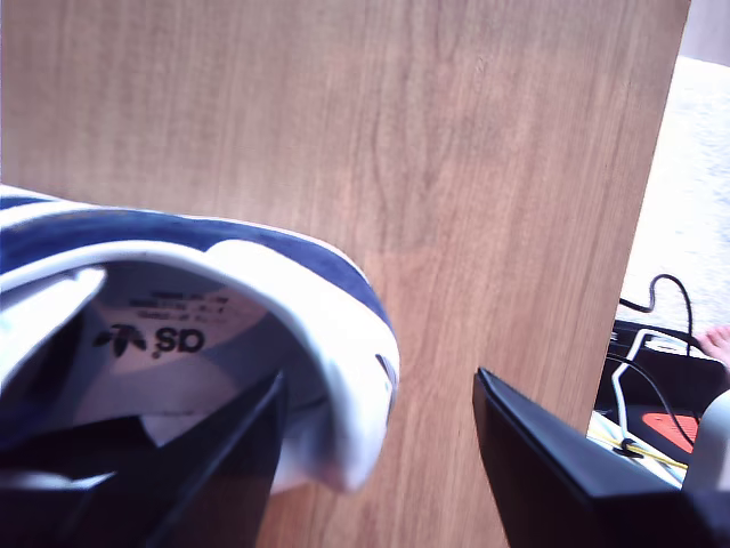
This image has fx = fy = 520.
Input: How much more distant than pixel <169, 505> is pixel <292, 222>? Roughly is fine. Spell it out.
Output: one hundred thirty-seven millimetres
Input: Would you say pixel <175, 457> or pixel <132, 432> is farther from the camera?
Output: pixel <132, 432>
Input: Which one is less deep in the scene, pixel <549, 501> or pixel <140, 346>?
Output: pixel <549, 501>
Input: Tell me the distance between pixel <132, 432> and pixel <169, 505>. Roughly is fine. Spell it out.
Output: one hundred seventeen millimetres
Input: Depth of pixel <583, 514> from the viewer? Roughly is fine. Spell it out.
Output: seventy-eight millimetres
